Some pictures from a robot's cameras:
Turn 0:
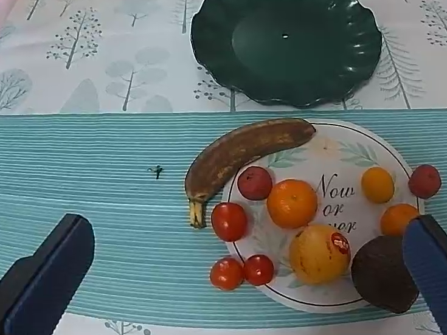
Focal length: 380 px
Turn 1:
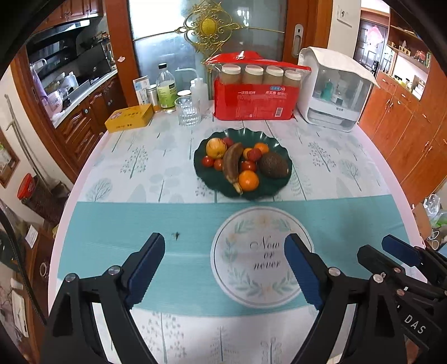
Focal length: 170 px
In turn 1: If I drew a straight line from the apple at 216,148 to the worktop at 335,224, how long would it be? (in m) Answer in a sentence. The apple at 216,148 and the worktop at 335,224 are 0.333m apart.
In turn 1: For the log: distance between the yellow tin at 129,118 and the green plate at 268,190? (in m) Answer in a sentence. The 3D distance between the yellow tin at 129,118 and the green plate at 268,190 comes to 0.532m.
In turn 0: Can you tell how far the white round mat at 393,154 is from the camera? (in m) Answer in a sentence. The range from the camera to the white round mat at 393,154 is 0.381m.
